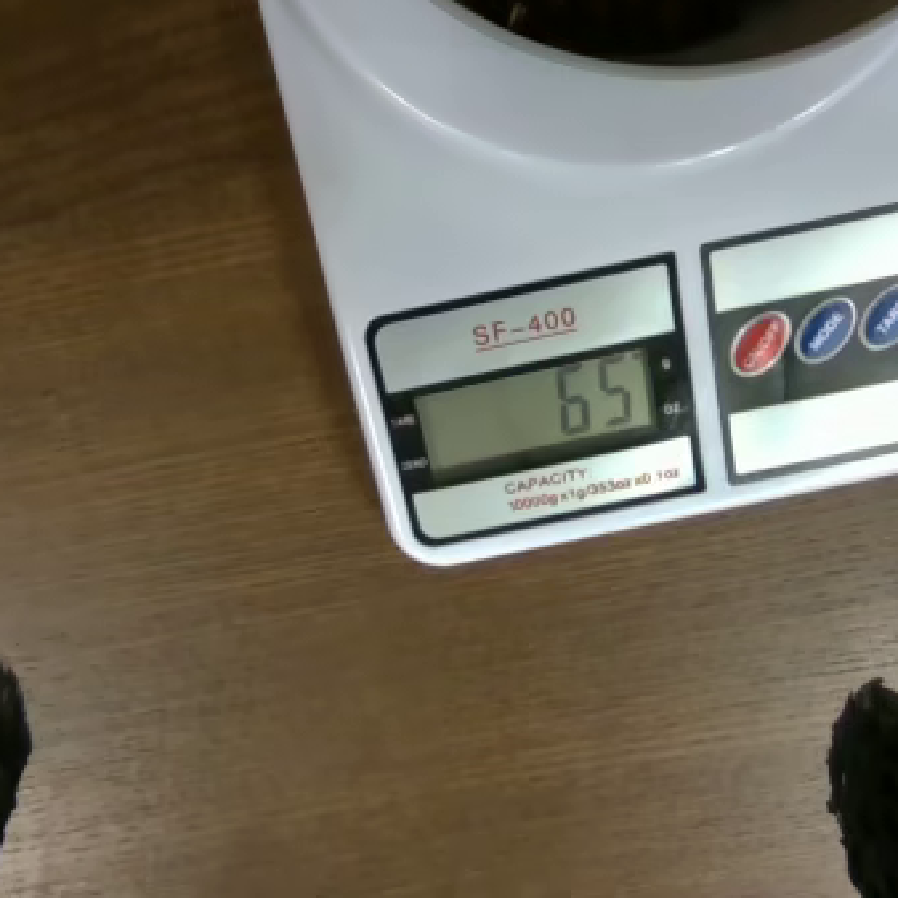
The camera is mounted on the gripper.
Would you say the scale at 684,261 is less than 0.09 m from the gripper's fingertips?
No

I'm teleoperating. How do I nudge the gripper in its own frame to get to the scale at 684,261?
0.051 m to the right, 0.022 m up, 0.110 m forward

